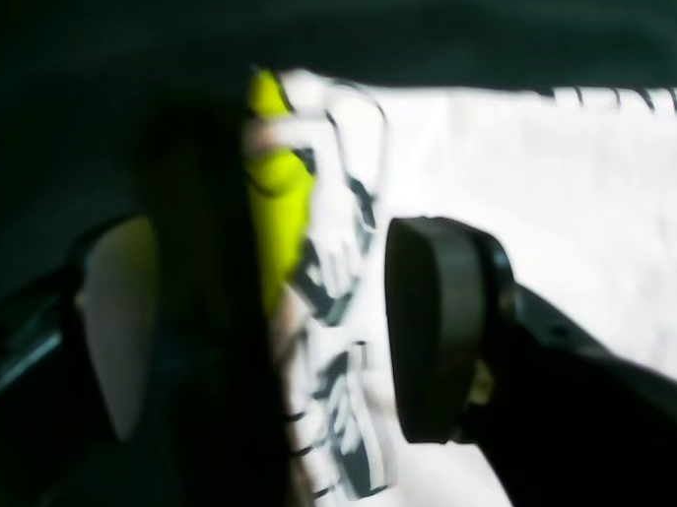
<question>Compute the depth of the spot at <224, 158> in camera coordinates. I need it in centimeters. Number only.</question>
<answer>21</answer>
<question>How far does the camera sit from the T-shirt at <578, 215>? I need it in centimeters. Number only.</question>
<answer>27</answer>
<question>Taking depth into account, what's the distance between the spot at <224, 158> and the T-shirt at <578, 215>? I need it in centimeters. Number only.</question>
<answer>17</answer>
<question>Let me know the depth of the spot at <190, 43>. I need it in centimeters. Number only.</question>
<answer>20</answer>
